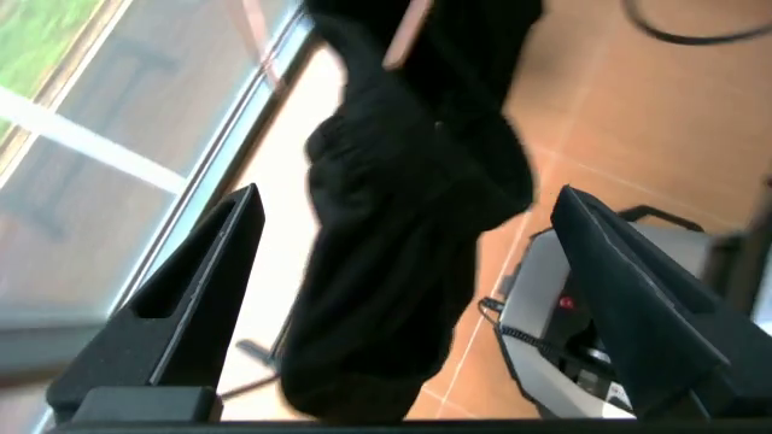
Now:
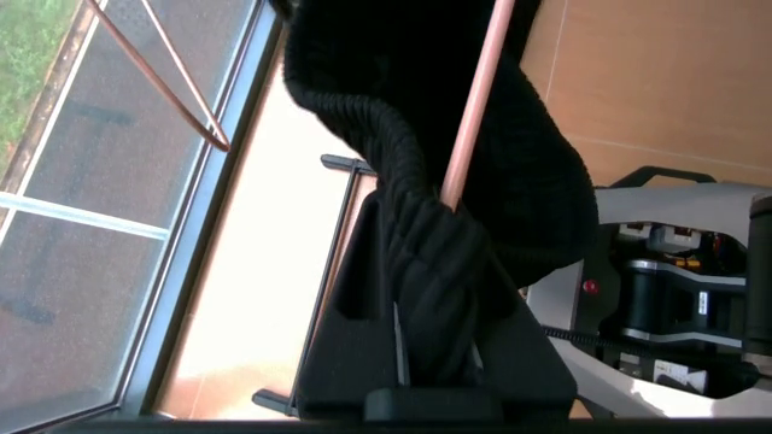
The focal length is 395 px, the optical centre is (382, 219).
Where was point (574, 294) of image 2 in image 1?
[551, 307]
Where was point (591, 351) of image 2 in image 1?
[555, 361]
